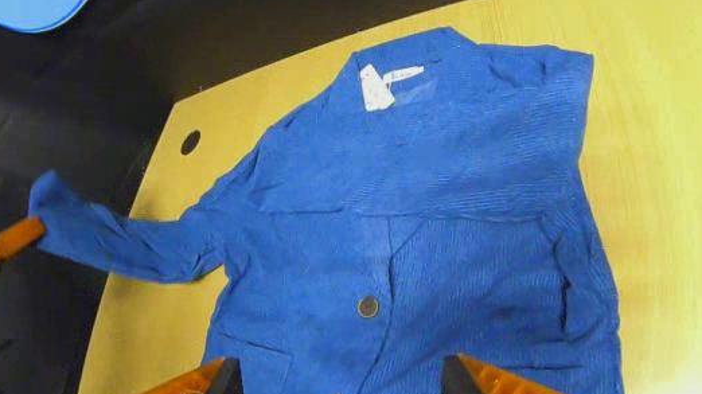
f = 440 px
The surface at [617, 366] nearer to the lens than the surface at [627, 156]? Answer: yep
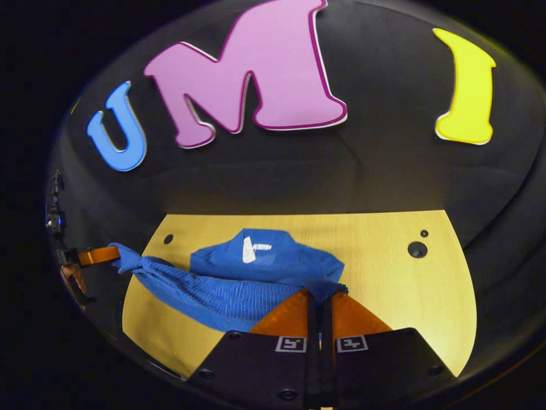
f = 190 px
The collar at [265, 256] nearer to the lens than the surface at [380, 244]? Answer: nope
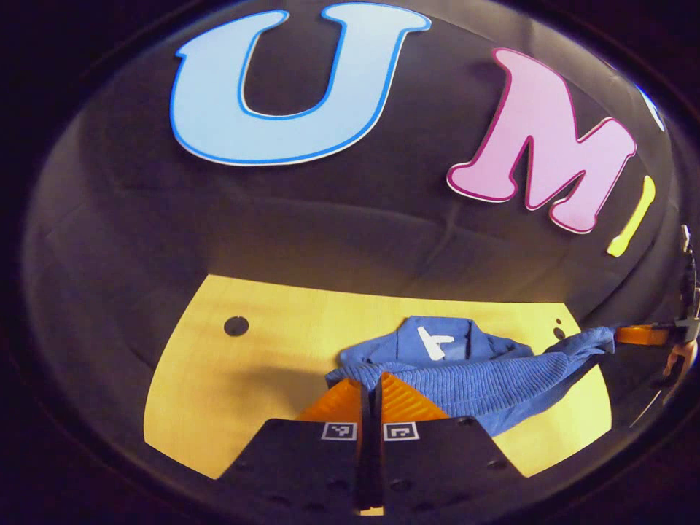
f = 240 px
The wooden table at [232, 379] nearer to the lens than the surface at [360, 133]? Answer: nope
